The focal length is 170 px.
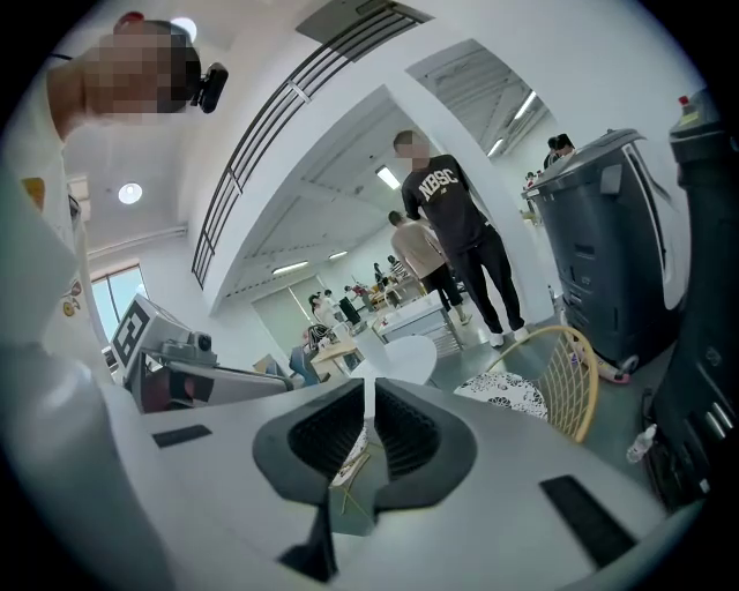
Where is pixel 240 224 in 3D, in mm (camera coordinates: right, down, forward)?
(-1767, -971, 2010)

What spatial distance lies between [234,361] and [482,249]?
16.714ft

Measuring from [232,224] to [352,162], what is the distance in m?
2.00

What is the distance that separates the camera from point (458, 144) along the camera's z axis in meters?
0.92

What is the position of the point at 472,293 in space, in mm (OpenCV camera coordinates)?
(833, -5, 1264)

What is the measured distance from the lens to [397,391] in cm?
8.9

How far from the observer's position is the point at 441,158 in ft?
3.15

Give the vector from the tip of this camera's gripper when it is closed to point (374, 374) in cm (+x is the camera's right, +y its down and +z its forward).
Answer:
(3.7, 31.4, 64.7)

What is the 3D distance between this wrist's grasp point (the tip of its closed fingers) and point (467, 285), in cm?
140.0

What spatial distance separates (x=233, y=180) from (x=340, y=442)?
10.684 feet

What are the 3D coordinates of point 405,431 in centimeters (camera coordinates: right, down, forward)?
(1.9, 7.1, 7.5)

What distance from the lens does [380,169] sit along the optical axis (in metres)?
2.27

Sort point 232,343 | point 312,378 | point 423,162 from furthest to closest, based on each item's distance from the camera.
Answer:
point 232,343, point 312,378, point 423,162

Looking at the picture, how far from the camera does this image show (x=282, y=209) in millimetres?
2373

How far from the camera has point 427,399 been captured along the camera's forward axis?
77 millimetres

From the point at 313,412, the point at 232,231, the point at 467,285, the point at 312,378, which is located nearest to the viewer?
the point at 313,412

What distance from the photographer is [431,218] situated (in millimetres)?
1138

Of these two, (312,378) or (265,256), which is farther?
(265,256)

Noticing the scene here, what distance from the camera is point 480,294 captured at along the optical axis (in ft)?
4.04

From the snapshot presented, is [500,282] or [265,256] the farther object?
[265,256]

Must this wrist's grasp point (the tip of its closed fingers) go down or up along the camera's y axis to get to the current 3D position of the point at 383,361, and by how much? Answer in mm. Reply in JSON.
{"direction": "down", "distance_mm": 245}

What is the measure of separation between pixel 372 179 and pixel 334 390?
3.60 meters

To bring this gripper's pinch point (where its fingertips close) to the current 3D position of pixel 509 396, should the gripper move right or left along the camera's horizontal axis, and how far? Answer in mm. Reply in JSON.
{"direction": "right", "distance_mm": 492}

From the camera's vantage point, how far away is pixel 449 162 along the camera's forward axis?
3.126 ft

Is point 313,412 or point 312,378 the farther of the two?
point 312,378

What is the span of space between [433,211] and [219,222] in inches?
134.97

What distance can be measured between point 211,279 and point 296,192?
2.65 metres
